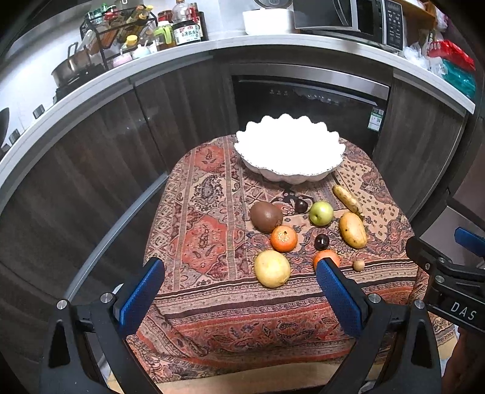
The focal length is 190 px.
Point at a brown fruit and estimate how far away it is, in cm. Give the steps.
Location: (266, 216)
Edge pixels: (253, 204), (276, 226)
Apparent size = √((276 − 253)² + (226 − 204)²) = 32 px
True size ≈ 5.8 cm
Depth = focal length × true size ÷ apparent size = 190 × 5.8 ÷ 32 = 34.4 cm
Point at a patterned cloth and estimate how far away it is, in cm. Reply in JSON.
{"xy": [211, 320], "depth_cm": 25.4}
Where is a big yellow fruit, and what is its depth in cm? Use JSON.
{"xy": [272, 265], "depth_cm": 26.3}
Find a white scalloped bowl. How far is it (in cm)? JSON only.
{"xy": [288, 149], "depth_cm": 50.6}
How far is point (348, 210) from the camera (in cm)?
36.1
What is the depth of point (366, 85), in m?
0.390
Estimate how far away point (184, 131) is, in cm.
60.6
